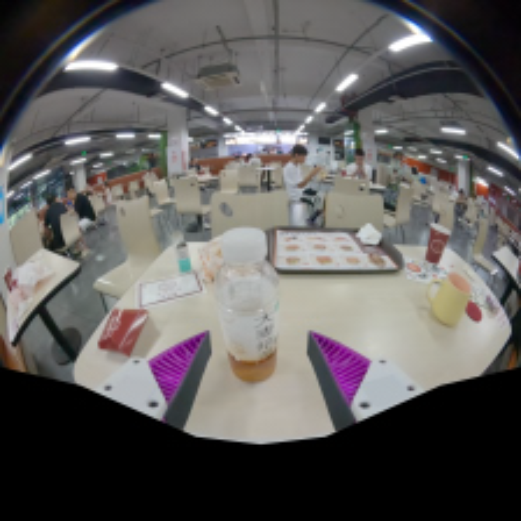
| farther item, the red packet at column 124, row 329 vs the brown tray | The brown tray. |
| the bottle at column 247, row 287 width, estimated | 5.6cm. |
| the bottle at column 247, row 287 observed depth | 17.9cm. |
